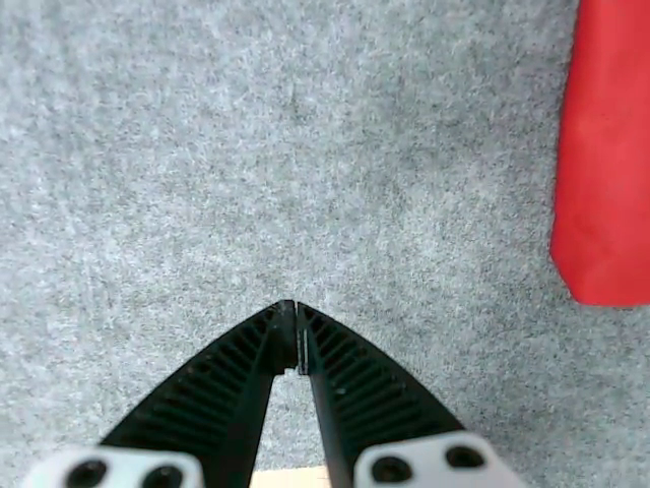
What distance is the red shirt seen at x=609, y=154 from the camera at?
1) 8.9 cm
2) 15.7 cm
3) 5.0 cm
2
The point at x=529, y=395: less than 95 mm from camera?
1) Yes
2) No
2
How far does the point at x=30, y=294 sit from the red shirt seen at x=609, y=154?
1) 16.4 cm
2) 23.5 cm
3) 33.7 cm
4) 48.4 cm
2
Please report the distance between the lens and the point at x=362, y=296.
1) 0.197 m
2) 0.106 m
1
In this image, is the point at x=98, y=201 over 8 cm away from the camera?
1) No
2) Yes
2
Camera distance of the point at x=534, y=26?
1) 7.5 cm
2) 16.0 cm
2
